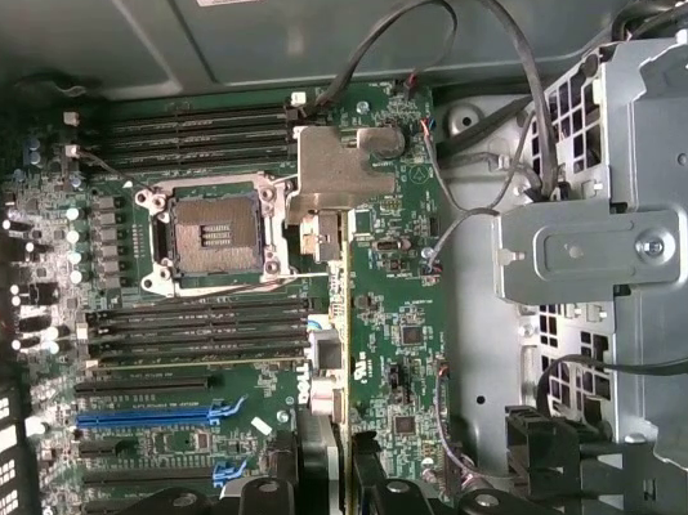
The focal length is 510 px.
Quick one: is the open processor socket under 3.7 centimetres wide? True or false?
False

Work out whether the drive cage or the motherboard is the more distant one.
The farther one is the motherboard.

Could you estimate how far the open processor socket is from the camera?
About 32.9 centimetres.

